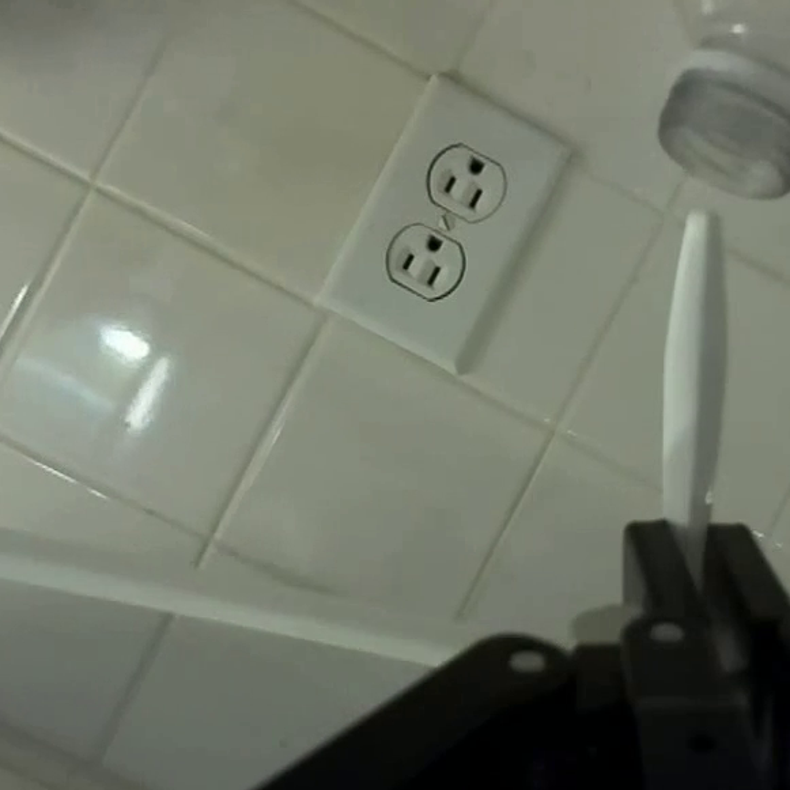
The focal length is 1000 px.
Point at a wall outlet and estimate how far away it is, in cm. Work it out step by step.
Position in the image: (472, 170)
Endpoints: (387, 339), (502, 111)
Apparent size = sqrt((502 - 387)^2 + (339 - 111)^2) = 255 px
Actual size: about 11.1 cm
Distance = focal length * actual size / apparent size = 1000 * 11.1 / 255 = 43.5 cm
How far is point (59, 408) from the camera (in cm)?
42.0
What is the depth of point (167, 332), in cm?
42.4
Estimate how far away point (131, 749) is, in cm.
42.9
